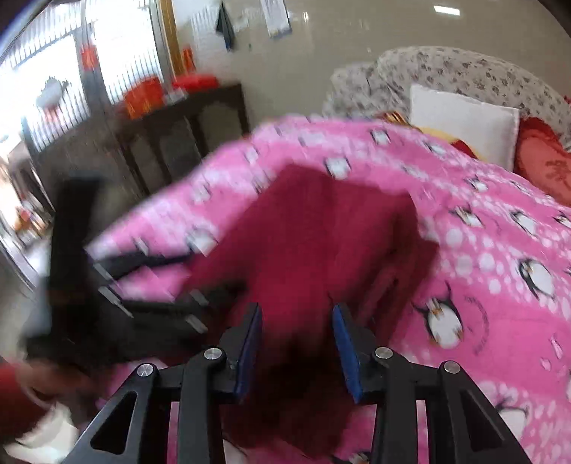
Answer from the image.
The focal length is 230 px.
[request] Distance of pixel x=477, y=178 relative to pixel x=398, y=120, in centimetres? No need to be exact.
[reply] 46
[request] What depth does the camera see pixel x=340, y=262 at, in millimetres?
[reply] 148
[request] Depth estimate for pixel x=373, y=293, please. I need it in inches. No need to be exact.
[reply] 5
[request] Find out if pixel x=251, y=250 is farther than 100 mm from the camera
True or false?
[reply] True
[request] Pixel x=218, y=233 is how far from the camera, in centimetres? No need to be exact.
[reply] 30
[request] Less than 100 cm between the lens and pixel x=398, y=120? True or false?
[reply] True
